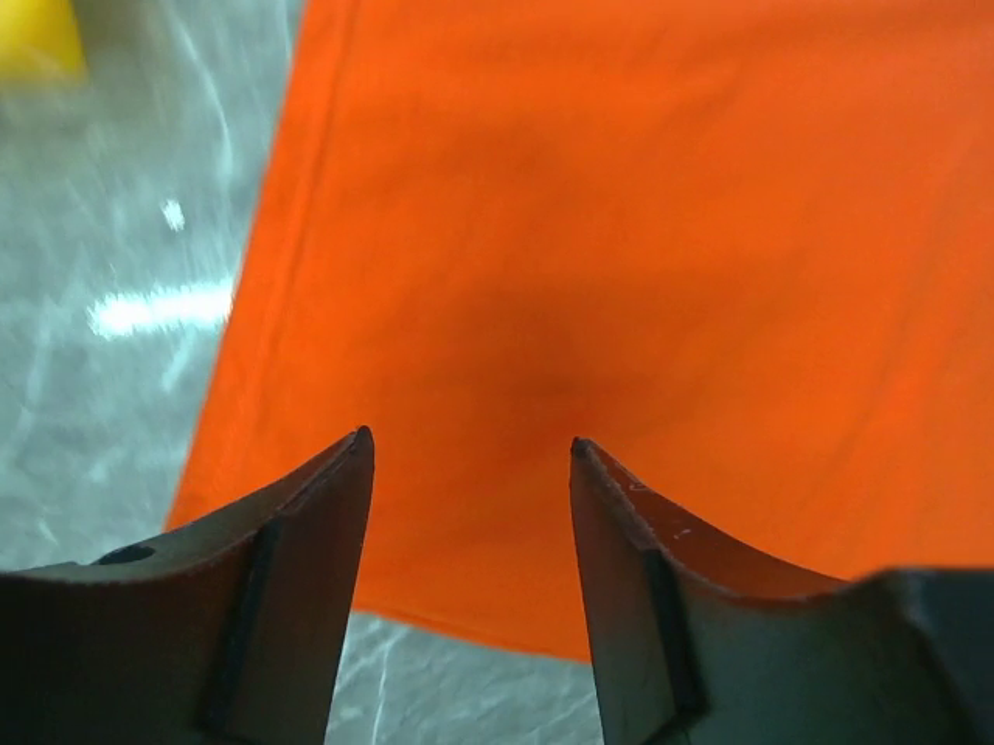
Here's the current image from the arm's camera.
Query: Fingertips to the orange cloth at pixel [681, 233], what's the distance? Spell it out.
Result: sixteen centimetres
